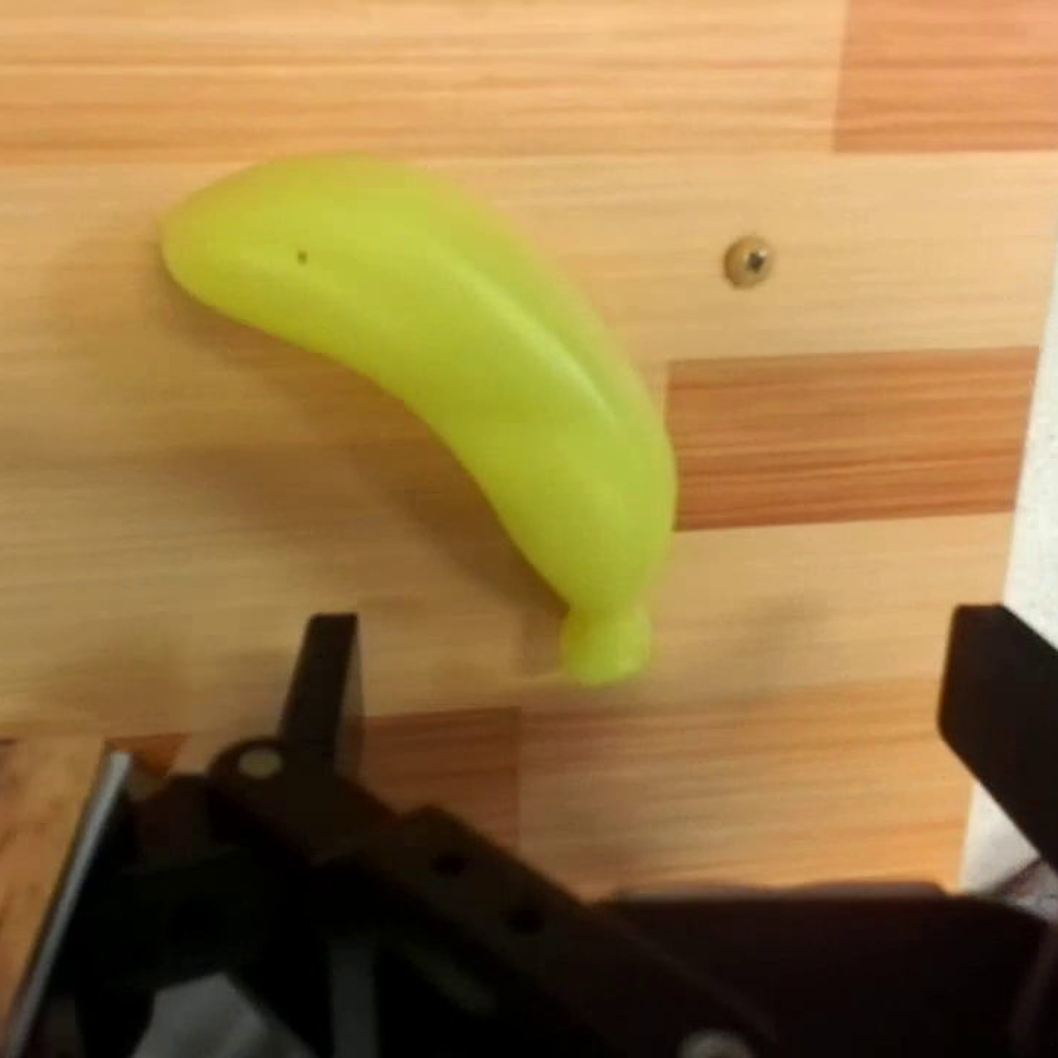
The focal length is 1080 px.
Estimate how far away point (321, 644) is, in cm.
14.7
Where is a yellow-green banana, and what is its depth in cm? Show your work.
Location: (445, 353)
Edges: (255, 167), (659, 570)
Apparent span = sqrt((659 - 255)**2 + (570 - 167)**2) = 571 px
Physical span ~ 8.5 cm
Depth = focal length * physical span / apparent span = 1080 * 8.5 / 571 = 16.1 cm
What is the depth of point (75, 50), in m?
0.156
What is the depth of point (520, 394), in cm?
15.2
